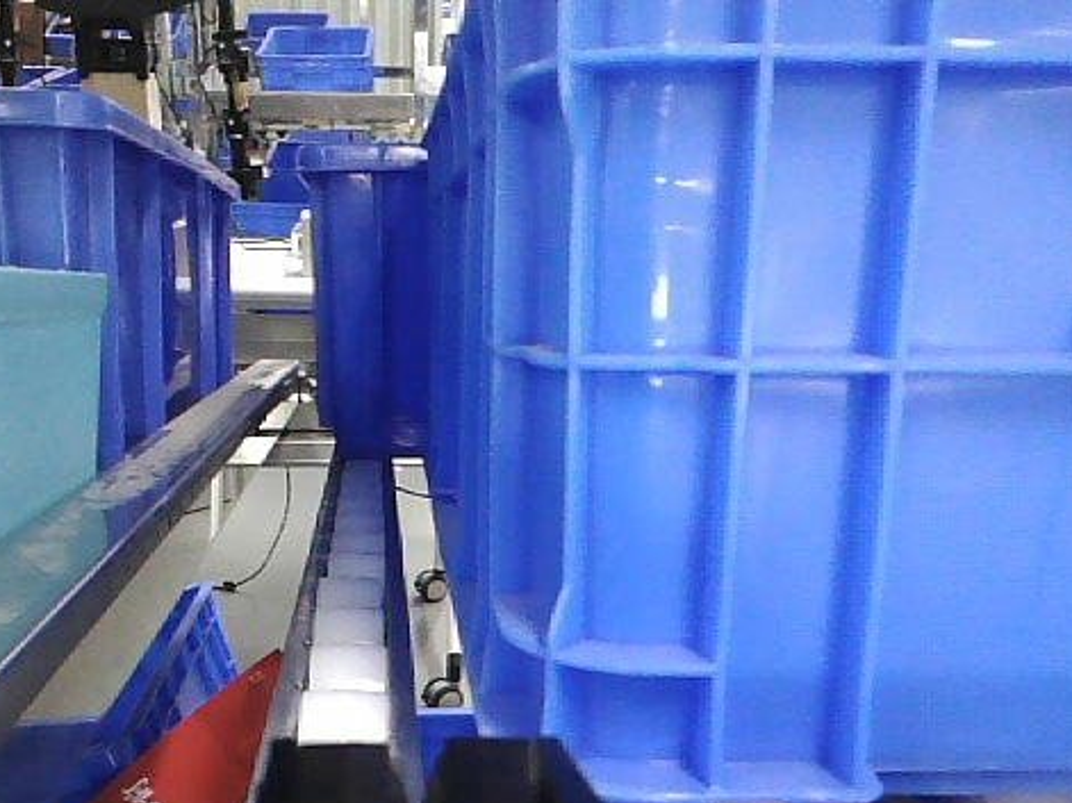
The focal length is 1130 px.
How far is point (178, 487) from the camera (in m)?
0.511
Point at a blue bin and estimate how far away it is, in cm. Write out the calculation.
Location: (367, 187)
Edge pixels: (363, 146), (367, 456)
Size in the image = sqrt((367 - 363)^2 + (456 - 146)^2) = 310 px
Real size ≈ 17.1 cm
Depth = focal length * real size / size in the image = 1130 * 17.1 / 310 = 62.3 cm
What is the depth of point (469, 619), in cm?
30.4
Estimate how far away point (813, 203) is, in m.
0.208
